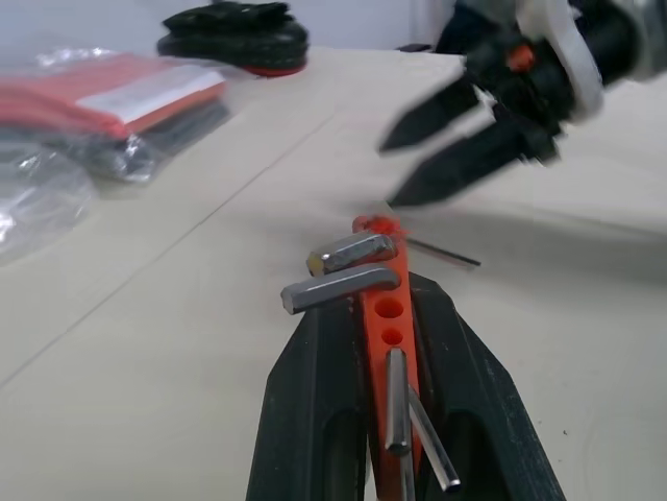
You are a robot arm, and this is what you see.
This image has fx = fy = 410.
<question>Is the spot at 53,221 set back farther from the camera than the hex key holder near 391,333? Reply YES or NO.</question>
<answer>YES.</answer>
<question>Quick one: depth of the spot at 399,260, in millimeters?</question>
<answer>81</answer>
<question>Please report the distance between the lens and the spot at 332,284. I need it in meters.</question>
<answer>0.073</answer>
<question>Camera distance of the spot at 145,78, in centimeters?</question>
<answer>39.8</answer>
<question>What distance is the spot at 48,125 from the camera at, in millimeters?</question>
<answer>335</answer>
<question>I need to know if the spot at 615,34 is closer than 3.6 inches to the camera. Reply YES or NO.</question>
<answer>NO.</answer>
